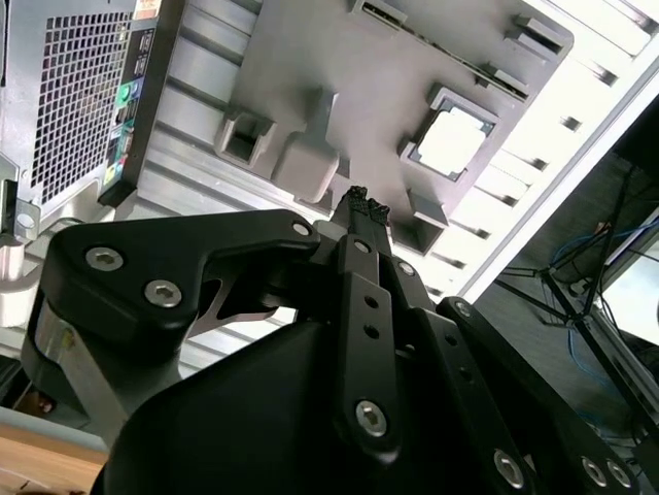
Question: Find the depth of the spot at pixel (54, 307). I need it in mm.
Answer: 74 mm

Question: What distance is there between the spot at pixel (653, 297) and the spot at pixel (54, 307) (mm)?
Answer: 1636 mm

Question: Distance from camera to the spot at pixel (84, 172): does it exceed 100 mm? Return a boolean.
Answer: true

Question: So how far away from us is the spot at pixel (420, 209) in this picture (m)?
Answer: 0.34 m

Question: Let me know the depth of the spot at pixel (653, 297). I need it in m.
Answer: 1.29 m

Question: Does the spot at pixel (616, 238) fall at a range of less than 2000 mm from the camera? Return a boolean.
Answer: true

